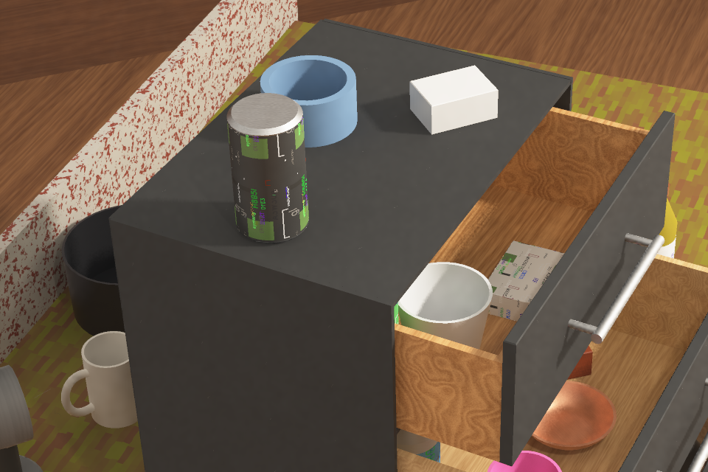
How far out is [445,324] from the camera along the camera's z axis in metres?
1.52

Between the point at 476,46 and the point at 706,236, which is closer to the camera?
the point at 706,236

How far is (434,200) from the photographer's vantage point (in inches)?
61.41

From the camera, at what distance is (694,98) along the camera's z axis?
8.302ft

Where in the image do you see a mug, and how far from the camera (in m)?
(105, 382), 1.947 m

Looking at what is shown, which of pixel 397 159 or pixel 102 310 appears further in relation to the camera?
pixel 102 310

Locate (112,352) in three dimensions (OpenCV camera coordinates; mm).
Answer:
(-285, 137, 2001)

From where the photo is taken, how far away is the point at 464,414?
148.3 centimetres

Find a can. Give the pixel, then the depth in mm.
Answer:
(268, 167), 1461 mm

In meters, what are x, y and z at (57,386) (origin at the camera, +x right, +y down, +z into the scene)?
(-0.358, 0.182, 2.052)

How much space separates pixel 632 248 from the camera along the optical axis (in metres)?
1.67

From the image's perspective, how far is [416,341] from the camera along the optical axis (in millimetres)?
1462

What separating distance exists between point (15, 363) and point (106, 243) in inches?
8.30

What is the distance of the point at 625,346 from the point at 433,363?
435 mm

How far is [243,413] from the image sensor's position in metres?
1.61

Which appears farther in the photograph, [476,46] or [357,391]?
[476,46]

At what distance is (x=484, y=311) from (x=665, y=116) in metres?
0.30

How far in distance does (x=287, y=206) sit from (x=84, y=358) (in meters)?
0.55

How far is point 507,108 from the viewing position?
5.523 ft
